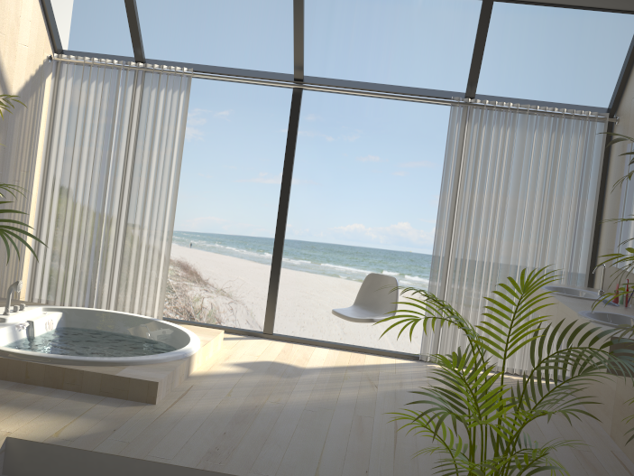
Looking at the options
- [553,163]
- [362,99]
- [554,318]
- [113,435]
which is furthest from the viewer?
[362,99]

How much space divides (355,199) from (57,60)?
10.7m

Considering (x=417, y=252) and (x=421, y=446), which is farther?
(x=417, y=252)

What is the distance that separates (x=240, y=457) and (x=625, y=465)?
2.13 meters

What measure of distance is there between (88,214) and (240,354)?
1797mm

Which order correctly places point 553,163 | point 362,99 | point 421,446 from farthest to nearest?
1. point 362,99
2. point 553,163
3. point 421,446

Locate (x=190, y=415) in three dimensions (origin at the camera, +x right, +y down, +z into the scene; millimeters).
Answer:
(-674, 939, 4313)

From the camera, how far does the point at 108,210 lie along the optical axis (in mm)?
6545

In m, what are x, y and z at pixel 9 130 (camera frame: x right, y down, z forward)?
(-2.35, -0.82, 6.01)

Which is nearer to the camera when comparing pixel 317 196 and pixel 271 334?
pixel 271 334

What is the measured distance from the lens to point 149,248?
21.3 ft

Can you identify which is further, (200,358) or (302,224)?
(302,224)

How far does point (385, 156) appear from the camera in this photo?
16572mm

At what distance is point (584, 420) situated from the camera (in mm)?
5262

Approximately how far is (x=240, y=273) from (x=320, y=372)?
11.2 metres

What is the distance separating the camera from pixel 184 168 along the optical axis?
53.3ft

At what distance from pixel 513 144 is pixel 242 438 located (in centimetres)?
329

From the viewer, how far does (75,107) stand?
21.4 feet

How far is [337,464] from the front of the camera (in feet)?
12.6

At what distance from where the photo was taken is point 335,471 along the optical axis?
12.3 ft

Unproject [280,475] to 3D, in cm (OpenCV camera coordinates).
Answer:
(-17, 105, 362)

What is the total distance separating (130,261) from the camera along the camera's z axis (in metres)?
6.50

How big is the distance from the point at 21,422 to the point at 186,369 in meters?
1.29
